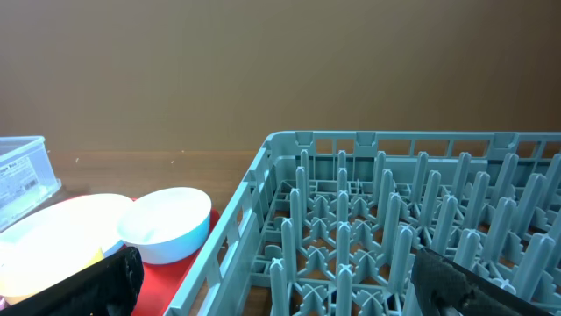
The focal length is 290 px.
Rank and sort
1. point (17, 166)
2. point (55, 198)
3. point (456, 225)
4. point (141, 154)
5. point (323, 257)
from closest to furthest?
1. point (323, 257)
2. point (456, 225)
3. point (17, 166)
4. point (55, 198)
5. point (141, 154)

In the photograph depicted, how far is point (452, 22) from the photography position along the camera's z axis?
1.608 feet

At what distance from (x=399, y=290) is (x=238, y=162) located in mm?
403

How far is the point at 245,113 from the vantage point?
617 millimetres

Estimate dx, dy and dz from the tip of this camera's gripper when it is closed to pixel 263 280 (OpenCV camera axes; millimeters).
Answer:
(-15, 99, 214)

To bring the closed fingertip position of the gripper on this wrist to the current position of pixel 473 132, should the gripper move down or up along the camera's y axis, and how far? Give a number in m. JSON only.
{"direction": "up", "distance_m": 0.070}

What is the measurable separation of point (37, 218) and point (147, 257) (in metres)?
0.230

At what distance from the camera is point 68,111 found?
67.9 cm

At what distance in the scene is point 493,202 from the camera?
0.389 metres

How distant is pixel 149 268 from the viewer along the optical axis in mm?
346

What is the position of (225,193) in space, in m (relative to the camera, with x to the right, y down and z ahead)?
(-0.091, 0.064, 0.496)

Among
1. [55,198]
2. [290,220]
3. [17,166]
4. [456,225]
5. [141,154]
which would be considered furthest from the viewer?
[141,154]

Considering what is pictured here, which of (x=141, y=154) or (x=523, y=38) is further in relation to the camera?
(x=141, y=154)

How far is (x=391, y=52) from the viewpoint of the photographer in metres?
0.524

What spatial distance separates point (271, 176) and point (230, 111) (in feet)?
0.801

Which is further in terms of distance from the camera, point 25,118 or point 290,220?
point 25,118

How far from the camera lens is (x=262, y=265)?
0.325 metres

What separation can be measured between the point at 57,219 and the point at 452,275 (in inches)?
20.95

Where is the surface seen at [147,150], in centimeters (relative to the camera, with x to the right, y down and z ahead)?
(-31.9, -1.6, 69.5)

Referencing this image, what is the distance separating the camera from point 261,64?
568 millimetres

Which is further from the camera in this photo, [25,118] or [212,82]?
[25,118]

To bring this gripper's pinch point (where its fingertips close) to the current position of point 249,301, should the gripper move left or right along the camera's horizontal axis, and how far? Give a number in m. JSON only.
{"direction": "left", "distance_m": 0.029}

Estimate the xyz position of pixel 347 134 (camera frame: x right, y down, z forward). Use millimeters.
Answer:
(108, -34, 440)

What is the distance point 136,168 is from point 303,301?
0.493m

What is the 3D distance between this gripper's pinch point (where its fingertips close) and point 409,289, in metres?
0.168

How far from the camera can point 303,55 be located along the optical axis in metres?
0.549

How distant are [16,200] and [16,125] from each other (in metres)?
0.383
